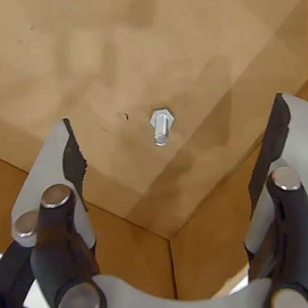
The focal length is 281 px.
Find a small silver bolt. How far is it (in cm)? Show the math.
Pixel: (160, 126)
Opposite edges: (161, 108), (161, 145)
Size in the image = 145 - 108 = 37 px
Actual size: about 2.3 cm
Distance = focal length * actual size / size in the image = 281 * 2.3 / 37 = 17.5 cm
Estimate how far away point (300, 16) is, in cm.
16.5
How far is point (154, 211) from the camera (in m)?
0.203
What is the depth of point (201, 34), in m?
0.161
